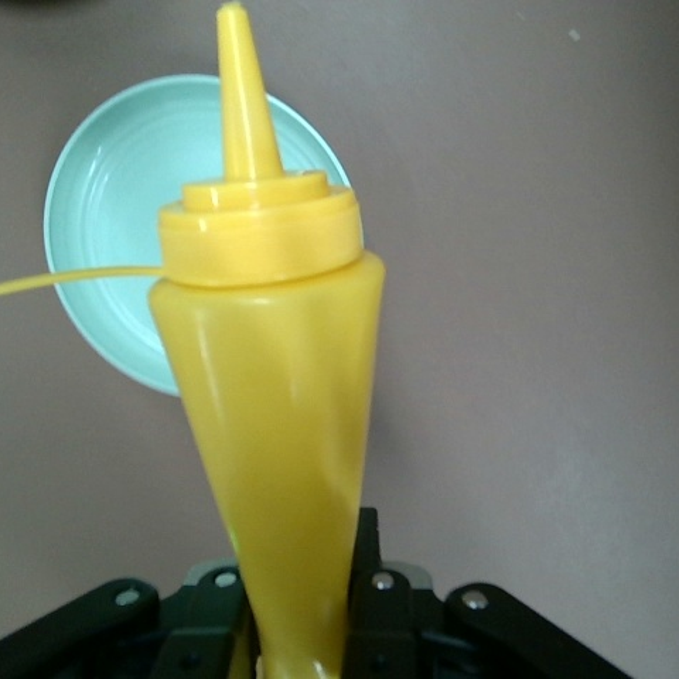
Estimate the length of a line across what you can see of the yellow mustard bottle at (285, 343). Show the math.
Real size ~ 3.7 cm
Opposite edges: (160, 331), (374, 353)
Size in pixels = sqrt((374 - 160)**2 + (353 - 331)**2) = 215 px
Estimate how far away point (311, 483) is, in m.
0.098
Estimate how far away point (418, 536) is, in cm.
42.7
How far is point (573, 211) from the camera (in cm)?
36.5
